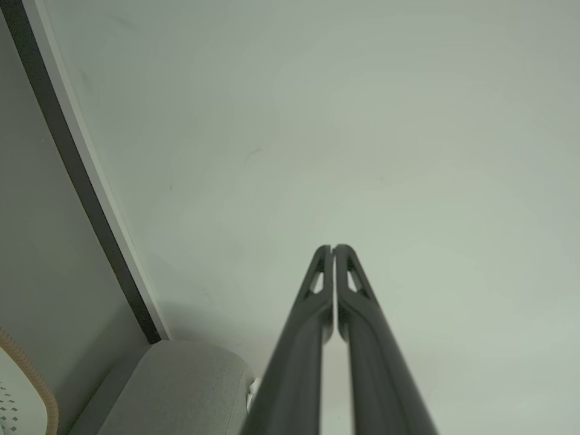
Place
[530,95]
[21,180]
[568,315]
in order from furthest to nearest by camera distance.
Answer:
[568,315] > [21,180] > [530,95]

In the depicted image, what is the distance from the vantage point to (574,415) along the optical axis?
2.727 ft

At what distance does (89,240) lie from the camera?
0.662m

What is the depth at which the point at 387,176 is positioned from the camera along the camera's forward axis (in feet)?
1.791

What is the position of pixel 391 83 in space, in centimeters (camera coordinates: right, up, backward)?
(16.5, 22.0, -47.0)

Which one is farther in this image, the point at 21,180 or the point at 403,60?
the point at 21,180

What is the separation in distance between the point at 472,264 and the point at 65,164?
867 millimetres

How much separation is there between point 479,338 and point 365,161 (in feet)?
1.975

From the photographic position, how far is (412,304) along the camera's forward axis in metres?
0.695

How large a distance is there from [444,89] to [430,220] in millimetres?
252

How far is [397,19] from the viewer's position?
427mm

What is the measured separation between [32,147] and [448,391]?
3.926 feet

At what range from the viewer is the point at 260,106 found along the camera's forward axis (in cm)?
51.4

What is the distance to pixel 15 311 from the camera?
506mm

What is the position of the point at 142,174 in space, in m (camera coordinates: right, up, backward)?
(-0.285, 0.082, -0.607)

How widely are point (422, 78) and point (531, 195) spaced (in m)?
0.326

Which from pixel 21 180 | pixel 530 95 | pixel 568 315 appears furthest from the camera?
pixel 568 315

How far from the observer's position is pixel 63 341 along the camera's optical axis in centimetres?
59.3

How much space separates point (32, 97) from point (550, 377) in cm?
142.8

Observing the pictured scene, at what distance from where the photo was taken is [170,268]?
2.370 feet

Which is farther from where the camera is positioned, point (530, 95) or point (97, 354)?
point (97, 354)

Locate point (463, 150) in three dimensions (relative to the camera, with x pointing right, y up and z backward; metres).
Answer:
(0.315, 0.124, -0.504)
